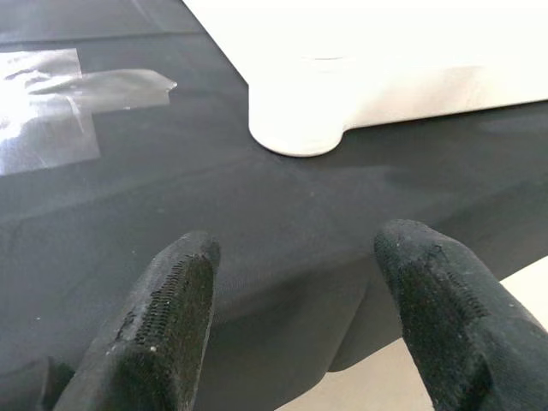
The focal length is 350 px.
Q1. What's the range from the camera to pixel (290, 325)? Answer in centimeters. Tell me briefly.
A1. Roughly 14.8 centimetres.

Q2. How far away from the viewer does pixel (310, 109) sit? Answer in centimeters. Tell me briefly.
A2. It's 18.7 centimetres away.

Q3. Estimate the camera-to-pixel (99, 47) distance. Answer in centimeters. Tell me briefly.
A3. Its depth is about 28.5 centimetres.

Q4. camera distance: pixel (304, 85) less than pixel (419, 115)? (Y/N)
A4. Y

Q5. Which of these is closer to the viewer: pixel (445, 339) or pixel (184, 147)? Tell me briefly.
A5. Pixel (445, 339) is closer to the camera.

